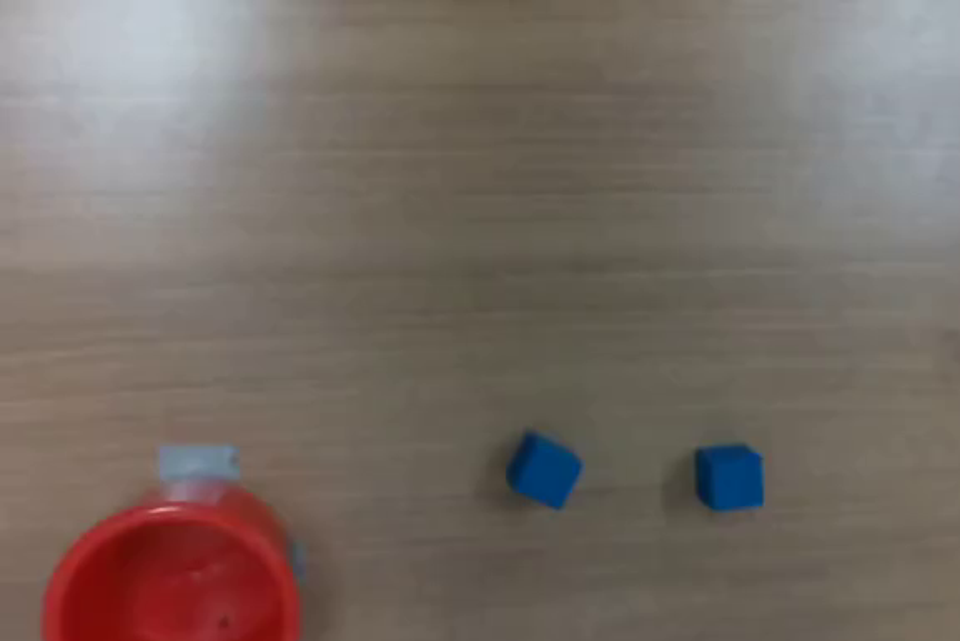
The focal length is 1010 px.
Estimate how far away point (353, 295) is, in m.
0.465
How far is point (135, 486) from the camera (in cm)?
46.1
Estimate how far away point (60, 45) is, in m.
0.426
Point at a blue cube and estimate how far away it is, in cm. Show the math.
Position in the image: (544, 470)
Edges: (515, 456), (573, 485)
Span in the image = sqrt((573 - 515)^2 + (485 - 456)^2) = 65 px
Physical span ≈ 3.1 cm
Depth = focal length * physical span / span in the image = 1010 * 3.1 / 65 = 48.2 cm
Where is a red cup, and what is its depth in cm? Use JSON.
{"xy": [172, 603], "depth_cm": 46.6}
